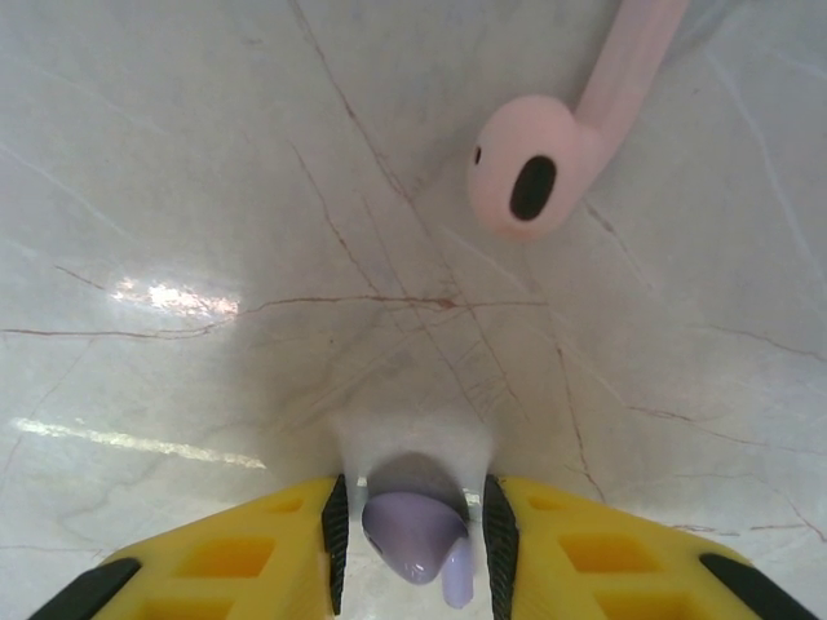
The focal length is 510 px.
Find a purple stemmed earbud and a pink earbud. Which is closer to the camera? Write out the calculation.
Purple stemmed earbud: pixel (418, 532), depth ≈ 8.5 cm
Pink earbud: pixel (538, 155), depth ≈ 4.8 cm
Comparison: 4.8 < 8.5
Closer: pink earbud
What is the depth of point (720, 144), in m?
0.061
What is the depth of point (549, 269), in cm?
7.0
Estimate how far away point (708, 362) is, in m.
0.076
